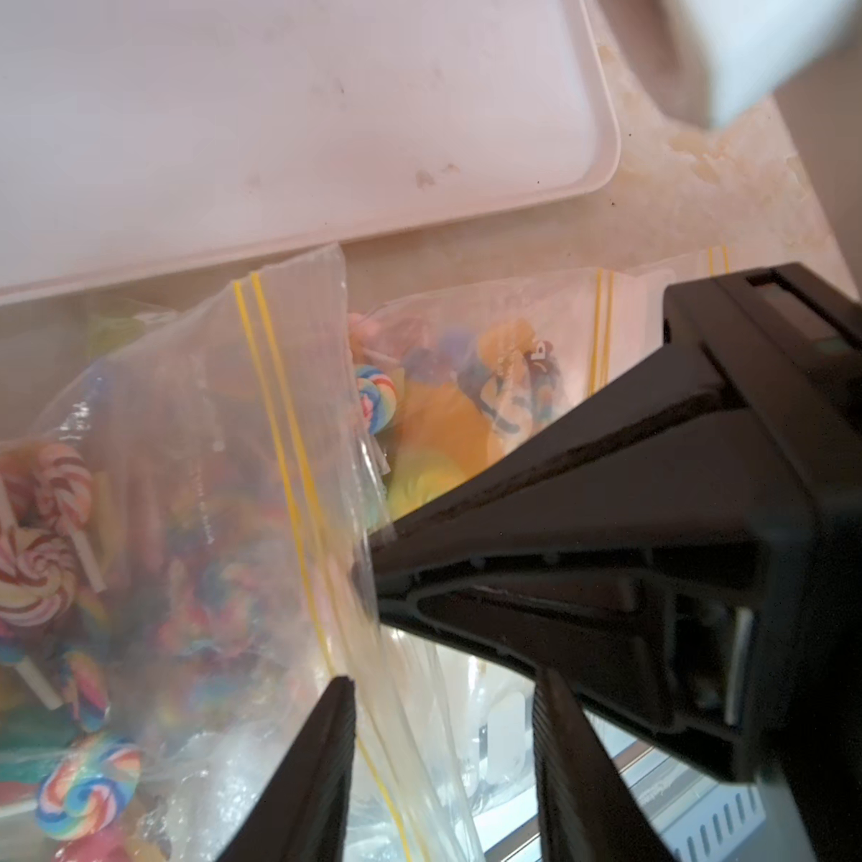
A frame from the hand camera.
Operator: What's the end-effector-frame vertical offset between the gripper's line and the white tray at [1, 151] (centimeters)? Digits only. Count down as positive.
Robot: -9.2
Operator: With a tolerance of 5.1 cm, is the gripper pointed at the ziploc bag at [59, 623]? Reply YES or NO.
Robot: NO
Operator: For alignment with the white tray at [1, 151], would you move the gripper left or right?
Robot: left
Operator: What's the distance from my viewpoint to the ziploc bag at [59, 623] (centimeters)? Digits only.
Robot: 12.9
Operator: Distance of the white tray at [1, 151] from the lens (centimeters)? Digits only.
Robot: 17.3
